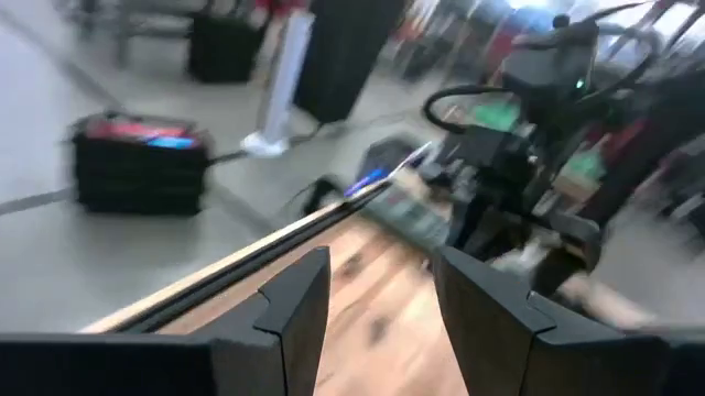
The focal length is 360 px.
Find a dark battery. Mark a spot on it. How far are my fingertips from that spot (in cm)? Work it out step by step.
Where the fingertips would meet: at (387, 263), depth ~ 11.0 cm
Dark battery: at (140, 153), depth ~ 147.1 cm
Ahead = object depth - fingertip depth = 147.1 - 11.0 = 136.1 cm
Right of the fingertips ~ -90.1 cm
Down from the fingertips ~ -21.7 cm
Distance = sqrt(ahead**2 + right**2 + down**2) = sqrt(136.1**2 + (-90.1)**2 + (-21.7)**2) = 164.7 cm
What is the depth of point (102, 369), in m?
0.035
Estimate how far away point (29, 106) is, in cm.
206.1
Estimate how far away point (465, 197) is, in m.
0.343
